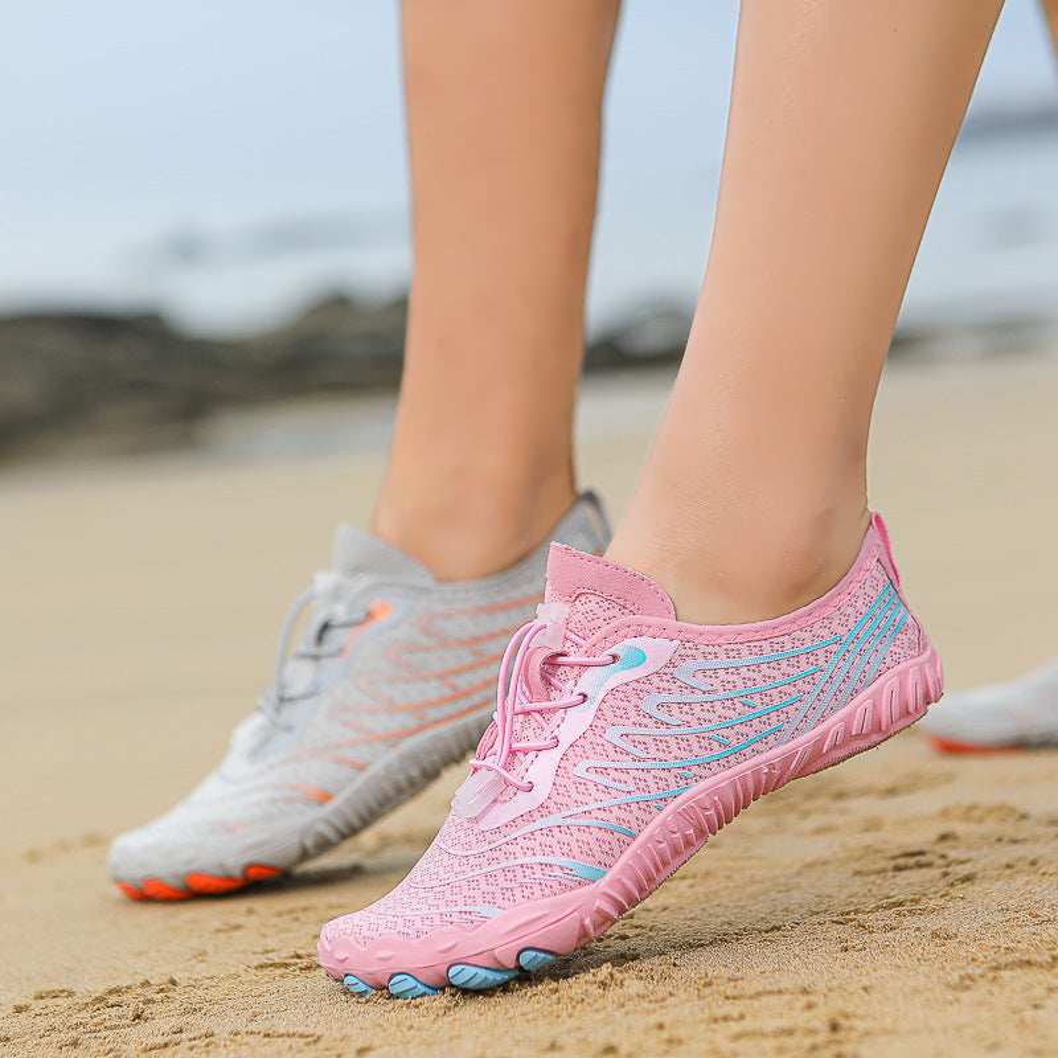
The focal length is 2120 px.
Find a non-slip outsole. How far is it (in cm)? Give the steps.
Location: (642, 853)
Opposite edges: (356, 991), (938, 684)
Size in pixels = √((938 - 356)² + (991 - 684)²) = 658 px
Actual size ≈ 22.7 cm
Depth = focal length · actual size / size in pixels = 2120 · 22.7 / 658 = 73.1 cm
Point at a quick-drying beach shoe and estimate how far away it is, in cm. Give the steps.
Location: (631, 765)
Opposite edges: (329, 971), (895, 579)
Size in pixels = √((895 - 329)² + (971 - 579)²) = 688 px
Actual size ≈ 24.1 cm
Depth = focal length · actual size / size in pixels = 2120 · 24.1 / 688 = 74.3 cm
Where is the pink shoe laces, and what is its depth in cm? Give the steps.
Location: (524, 704)
Opposite edges: (468, 815), (564, 606)
Size in pixels = √((564 - 468)² + (815 - 606)²) = 230 px
Actual size ≈ 8.2 cm
Depth = focal length · actual size / size in pixels = 2120 · 8.2 / 230 = 75.6 cm
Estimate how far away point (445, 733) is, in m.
0.940
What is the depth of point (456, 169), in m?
0.973
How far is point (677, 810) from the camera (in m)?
0.734
